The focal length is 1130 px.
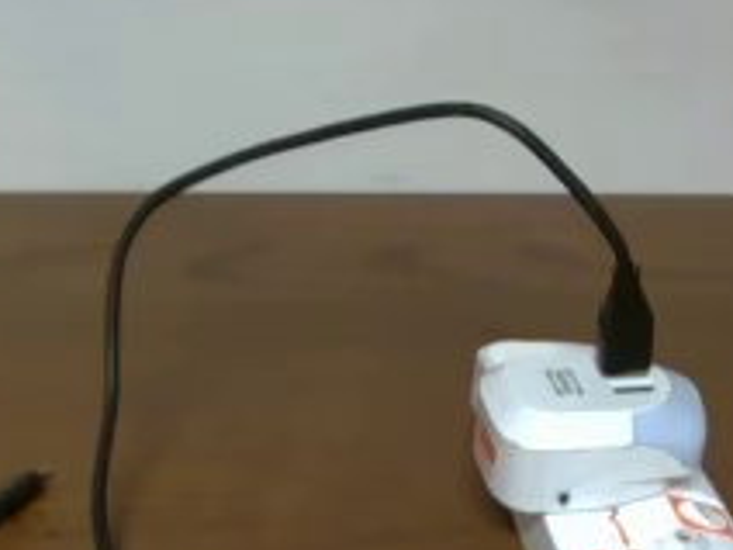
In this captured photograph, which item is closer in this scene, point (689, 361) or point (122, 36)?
point (689, 361)

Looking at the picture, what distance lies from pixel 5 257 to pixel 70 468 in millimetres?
181

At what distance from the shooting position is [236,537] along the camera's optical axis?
364mm

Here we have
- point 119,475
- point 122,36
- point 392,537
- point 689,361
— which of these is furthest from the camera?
point 122,36

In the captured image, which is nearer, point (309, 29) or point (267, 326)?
point (267, 326)

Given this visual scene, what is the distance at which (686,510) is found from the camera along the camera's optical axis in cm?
33.9

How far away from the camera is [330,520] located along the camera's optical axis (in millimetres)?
372

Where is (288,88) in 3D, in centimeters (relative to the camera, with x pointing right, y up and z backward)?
(-4.0, 9.5, -58.7)

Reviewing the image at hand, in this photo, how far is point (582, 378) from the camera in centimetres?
35.8

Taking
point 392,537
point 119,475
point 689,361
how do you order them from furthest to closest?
point 689,361 → point 119,475 → point 392,537

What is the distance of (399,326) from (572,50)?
0.645ft

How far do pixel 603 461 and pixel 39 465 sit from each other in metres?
0.198

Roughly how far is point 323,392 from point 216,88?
0.209 m

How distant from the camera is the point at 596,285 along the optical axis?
52.9 cm

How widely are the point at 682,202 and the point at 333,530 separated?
33.5 centimetres

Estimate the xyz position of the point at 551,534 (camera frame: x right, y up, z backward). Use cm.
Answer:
(5.6, -7.9, -33.8)

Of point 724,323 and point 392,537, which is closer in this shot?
point 392,537

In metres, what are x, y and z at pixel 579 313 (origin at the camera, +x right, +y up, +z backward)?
(0.095, -0.018, -0.504)

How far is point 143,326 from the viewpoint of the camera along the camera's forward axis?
48.5 cm

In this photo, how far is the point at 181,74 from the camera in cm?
57.9

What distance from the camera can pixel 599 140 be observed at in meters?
0.616

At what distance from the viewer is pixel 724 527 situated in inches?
13.20
